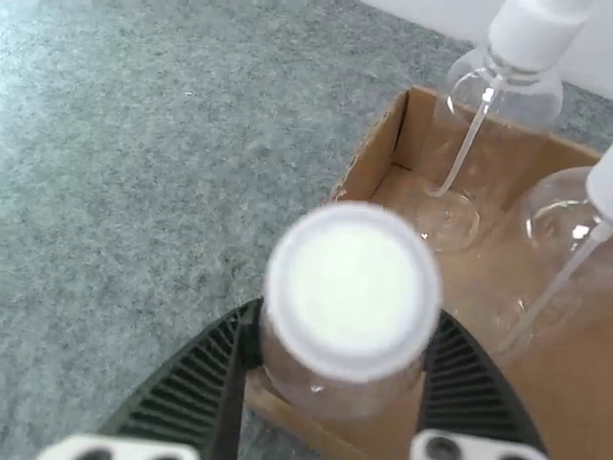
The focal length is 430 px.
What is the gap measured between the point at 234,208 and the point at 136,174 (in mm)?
62

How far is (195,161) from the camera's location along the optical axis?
254 mm

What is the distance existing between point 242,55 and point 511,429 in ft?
0.958

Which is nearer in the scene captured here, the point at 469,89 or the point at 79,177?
the point at 469,89

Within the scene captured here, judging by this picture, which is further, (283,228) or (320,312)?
(283,228)

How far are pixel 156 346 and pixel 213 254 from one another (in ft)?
0.169

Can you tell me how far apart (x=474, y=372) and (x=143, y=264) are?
0.172m

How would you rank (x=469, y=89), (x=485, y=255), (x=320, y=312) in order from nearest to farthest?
(x=320, y=312), (x=469, y=89), (x=485, y=255)

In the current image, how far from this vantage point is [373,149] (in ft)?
0.677

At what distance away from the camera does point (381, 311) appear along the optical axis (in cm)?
8.7

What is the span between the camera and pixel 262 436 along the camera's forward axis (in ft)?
0.575

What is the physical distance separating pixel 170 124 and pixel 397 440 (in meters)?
0.217

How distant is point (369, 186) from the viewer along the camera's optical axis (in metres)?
0.228

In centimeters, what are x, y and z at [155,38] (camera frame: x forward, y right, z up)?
(31.5, -11.6, 13.9)

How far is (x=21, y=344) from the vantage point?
19.4 centimetres

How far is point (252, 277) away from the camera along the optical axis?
0.707ft

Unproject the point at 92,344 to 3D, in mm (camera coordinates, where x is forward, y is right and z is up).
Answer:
(193, -99, -51)

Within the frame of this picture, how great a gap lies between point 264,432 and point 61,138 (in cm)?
21.0

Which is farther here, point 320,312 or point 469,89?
point 469,89

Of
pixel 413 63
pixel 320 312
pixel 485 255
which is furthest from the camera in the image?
pixel 413 63

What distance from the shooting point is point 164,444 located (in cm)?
7.7

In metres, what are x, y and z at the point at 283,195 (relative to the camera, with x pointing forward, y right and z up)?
(0.242, -0.018, 0.020)

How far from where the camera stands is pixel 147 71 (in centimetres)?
29.6
